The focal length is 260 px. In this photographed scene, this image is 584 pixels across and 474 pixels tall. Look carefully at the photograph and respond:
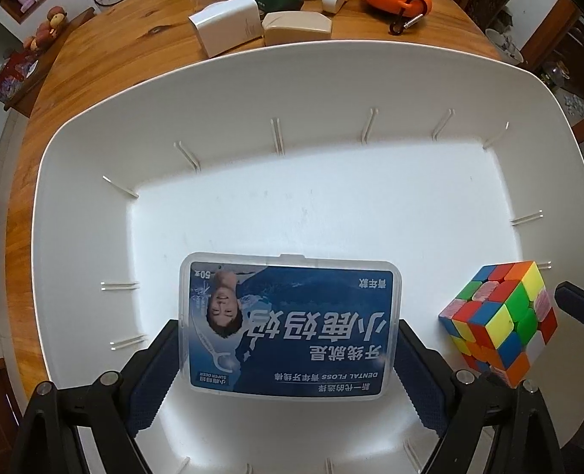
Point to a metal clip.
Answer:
(413,21)

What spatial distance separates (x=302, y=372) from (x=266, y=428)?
0.310 ft

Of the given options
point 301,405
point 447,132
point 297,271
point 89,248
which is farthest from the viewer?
point 447,132

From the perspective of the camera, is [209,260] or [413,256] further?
[413,256]

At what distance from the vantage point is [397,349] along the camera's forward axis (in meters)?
0.093

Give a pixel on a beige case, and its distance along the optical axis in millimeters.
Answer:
[295,27], 165 millimeters

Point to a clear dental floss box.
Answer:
[290, 328]

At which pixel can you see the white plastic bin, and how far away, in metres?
(240, 77), 0.110 metres

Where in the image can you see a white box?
(227,24)

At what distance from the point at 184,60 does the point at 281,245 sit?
0.659ft

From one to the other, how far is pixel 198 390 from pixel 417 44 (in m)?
0.186

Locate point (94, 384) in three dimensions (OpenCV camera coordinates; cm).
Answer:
(-6.3, 4.7, 5.6)

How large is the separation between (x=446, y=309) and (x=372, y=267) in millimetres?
95

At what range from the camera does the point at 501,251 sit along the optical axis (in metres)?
0.153

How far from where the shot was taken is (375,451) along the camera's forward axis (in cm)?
13.4

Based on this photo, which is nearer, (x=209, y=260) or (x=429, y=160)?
(x=209, y=260)

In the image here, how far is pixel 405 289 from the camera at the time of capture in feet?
0.502

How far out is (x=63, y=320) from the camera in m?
0.090

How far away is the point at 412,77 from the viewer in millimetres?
115

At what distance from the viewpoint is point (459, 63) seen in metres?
0.098

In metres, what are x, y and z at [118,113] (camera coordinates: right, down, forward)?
(-0.094, -0.070, 0.110)

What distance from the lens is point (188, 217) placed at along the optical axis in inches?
6.48

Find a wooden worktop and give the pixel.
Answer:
(121,37)
